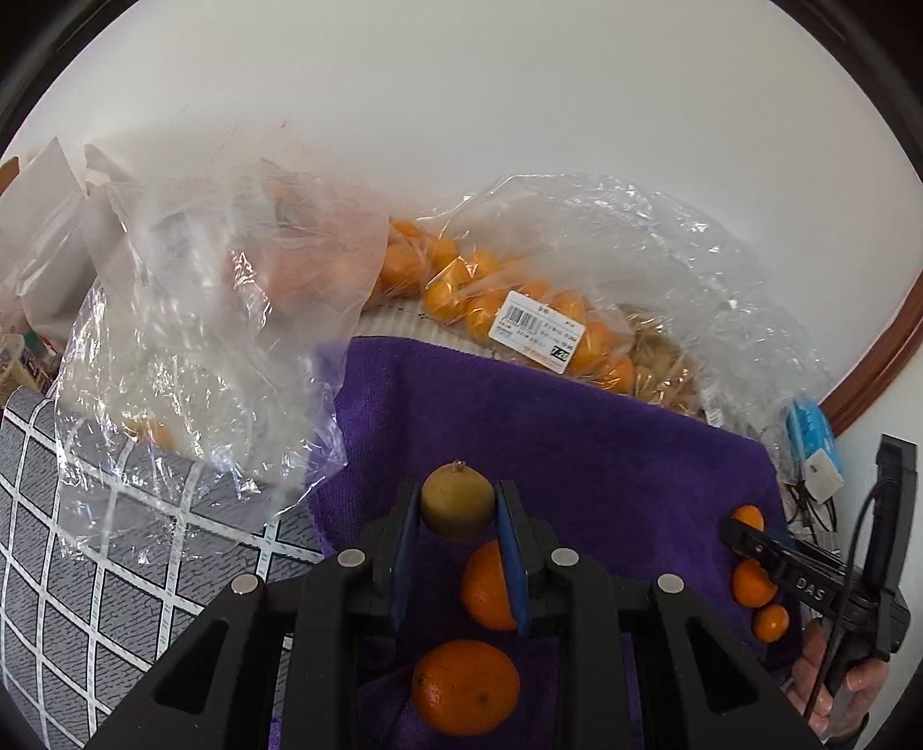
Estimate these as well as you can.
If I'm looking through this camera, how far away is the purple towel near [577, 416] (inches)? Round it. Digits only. 8
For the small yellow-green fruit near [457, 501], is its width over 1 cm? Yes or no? yes
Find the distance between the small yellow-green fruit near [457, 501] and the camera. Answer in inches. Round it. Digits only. 4
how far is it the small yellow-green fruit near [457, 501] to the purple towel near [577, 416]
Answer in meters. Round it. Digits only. 0.12
